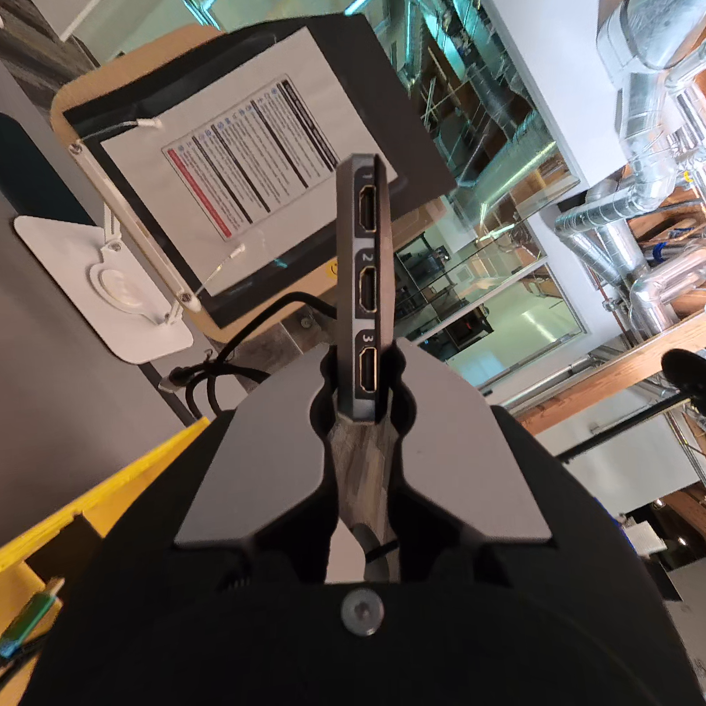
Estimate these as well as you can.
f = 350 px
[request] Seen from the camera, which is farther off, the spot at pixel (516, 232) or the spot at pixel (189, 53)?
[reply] spot at pixel (516, 232)
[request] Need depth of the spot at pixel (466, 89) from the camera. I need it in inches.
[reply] 181
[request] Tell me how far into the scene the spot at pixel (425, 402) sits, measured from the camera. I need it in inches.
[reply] 4
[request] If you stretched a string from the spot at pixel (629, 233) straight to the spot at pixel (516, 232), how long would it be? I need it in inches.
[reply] 47
